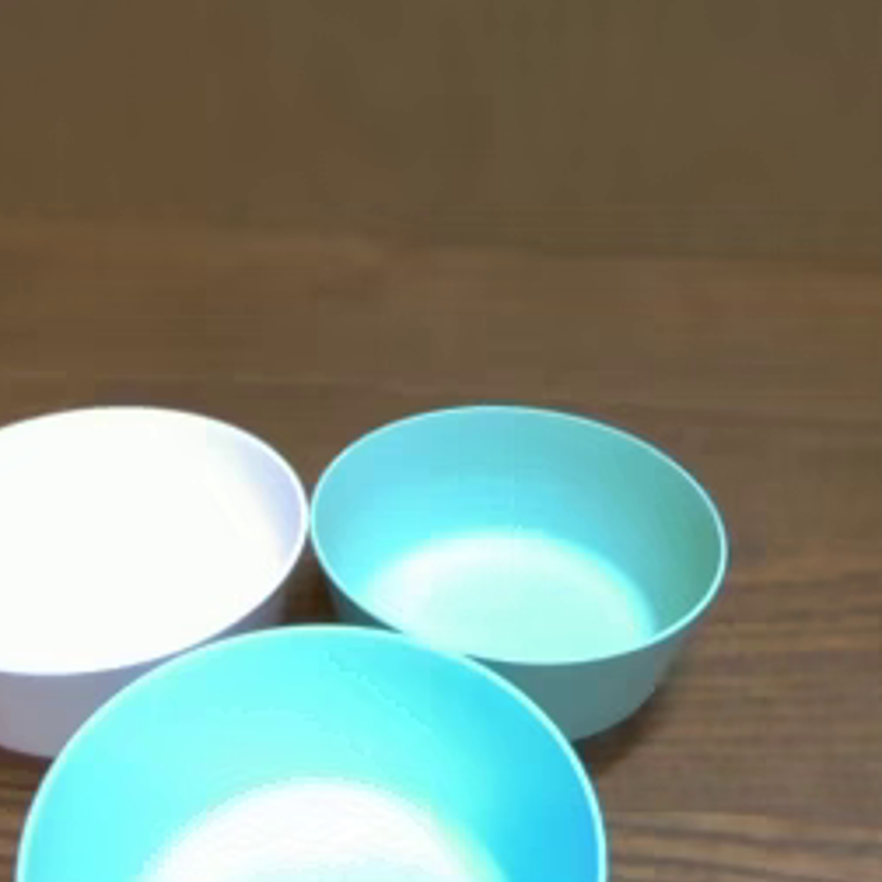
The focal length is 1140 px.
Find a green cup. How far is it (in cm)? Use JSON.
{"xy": [519, 537], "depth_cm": 38.6}
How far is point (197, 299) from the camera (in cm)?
55.2
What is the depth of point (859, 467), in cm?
44.7
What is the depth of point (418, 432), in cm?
37.0
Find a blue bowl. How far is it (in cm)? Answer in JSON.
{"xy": [309, 845], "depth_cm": 27.8}
